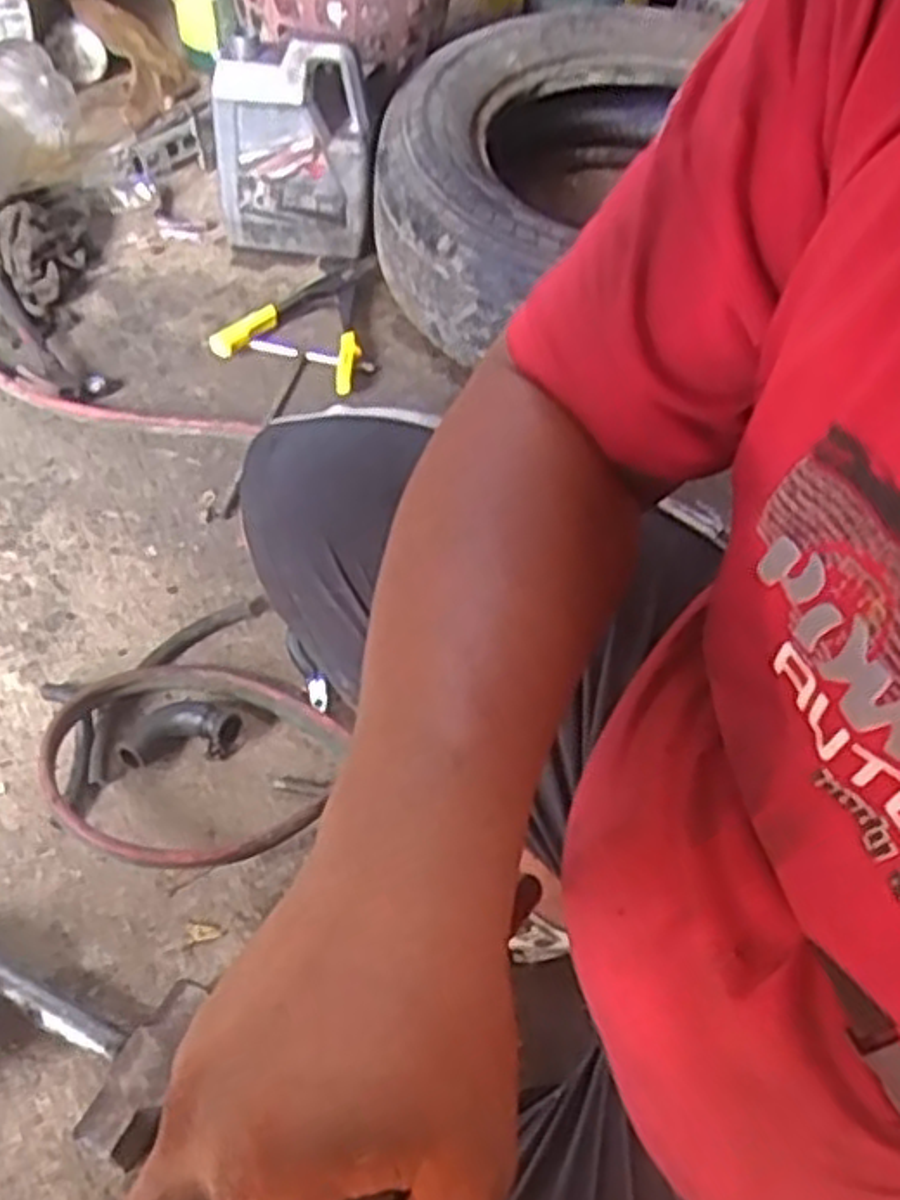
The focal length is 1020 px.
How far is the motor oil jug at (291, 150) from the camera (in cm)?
144.1
